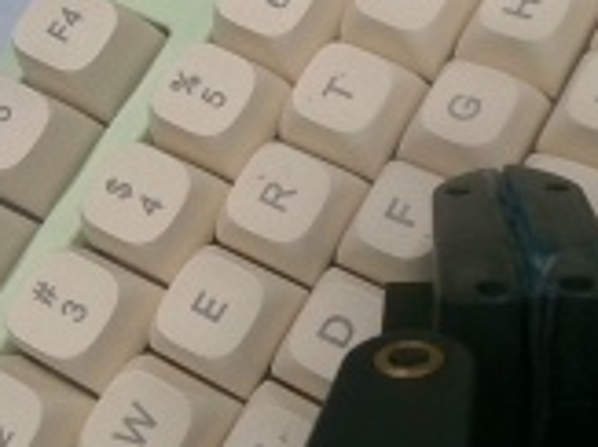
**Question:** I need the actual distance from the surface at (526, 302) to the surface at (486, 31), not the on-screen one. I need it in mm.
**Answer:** 55 millimetres.

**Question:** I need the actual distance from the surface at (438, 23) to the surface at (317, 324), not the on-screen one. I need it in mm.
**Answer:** 50 millimetres.

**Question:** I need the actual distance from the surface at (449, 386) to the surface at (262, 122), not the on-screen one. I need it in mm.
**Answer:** 66 millimetres.

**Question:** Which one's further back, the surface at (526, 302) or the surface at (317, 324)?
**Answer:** The surface at (317, 324).

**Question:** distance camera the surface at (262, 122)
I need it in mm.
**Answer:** 126 millimetres.

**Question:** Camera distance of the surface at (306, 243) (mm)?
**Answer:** 115 millimetres.

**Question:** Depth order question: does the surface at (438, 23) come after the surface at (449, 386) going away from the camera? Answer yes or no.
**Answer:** Yes.

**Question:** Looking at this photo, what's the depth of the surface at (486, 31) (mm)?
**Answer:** 119 millimetres.

